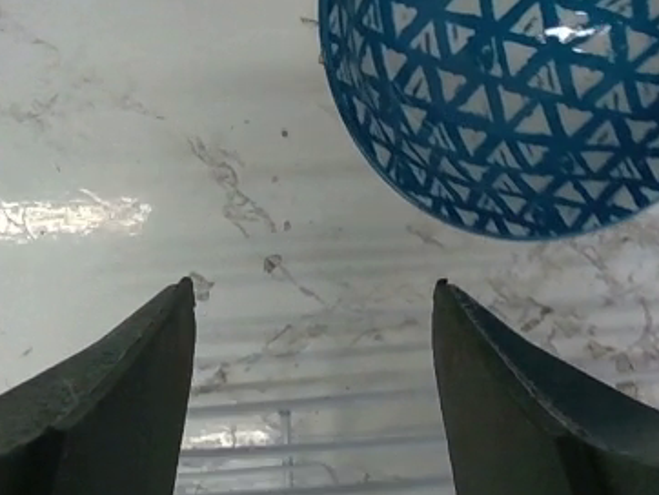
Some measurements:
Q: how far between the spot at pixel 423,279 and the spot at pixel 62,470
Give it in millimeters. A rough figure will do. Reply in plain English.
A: distance from the spot at pixel 423,279 to the spot at pixel 62,470 is roughly 185 mm
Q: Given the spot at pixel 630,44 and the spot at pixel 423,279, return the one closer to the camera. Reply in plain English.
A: When the spot at pixel 630,44 and the spot at pixel 423,279 are compared by distance to the camera, the closer is the spot at pixel 630,44.
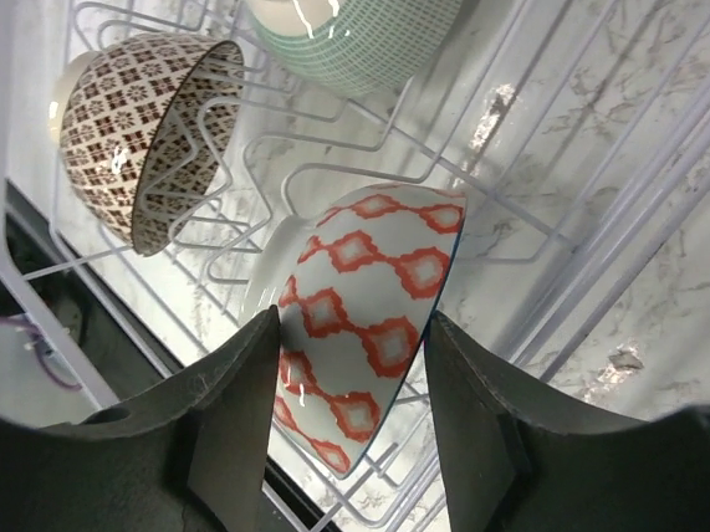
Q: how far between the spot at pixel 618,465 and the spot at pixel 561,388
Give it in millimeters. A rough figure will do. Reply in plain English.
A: distance from the spot at pixel 618,465 to the spot at pixel 561,388 is roughly 206 mm
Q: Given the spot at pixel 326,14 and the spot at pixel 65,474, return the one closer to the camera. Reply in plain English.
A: When the spot at pixel 326,14 and the spot at pixel 65,474 are compared by distance to the camera, the closer is the spot at pixel 65,474.
